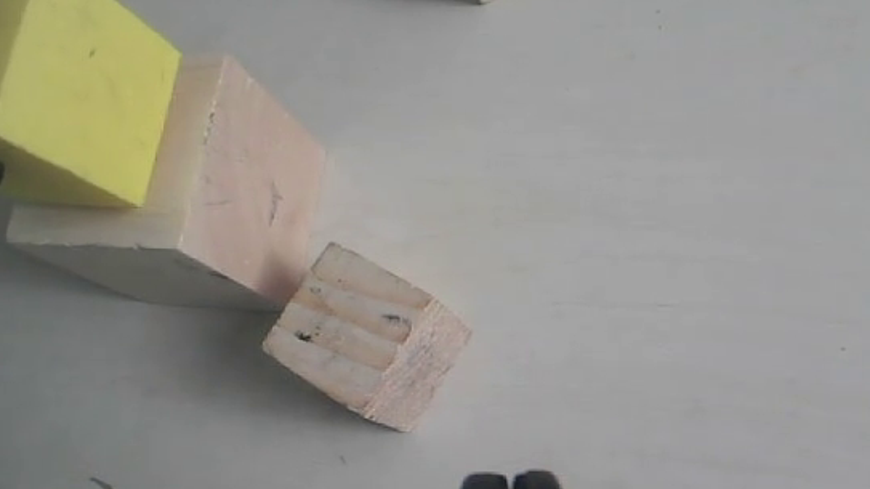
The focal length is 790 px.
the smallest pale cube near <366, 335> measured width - 2.6 in
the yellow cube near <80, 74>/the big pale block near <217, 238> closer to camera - The yellow cube
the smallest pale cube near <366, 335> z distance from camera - 11.2 in
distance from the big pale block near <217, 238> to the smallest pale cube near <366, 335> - 2.8 in
